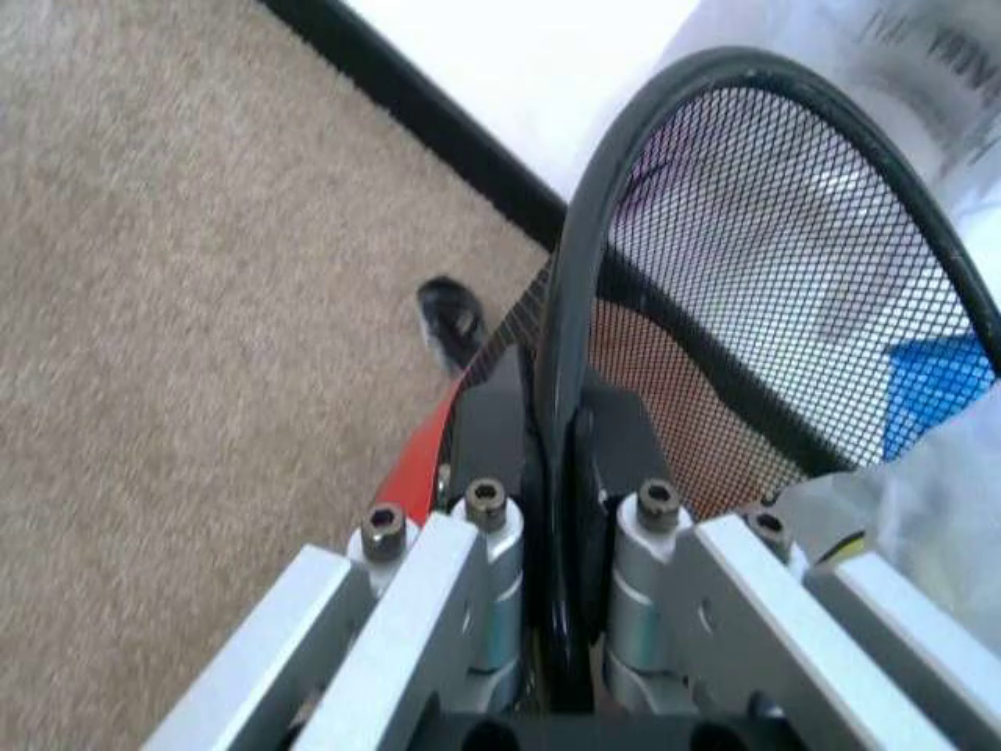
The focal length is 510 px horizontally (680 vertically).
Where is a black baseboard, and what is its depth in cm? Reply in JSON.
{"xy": [341, 38], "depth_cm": 44.7}
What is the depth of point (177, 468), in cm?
32.3
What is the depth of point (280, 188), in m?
0.409
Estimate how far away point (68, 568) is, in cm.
28.4
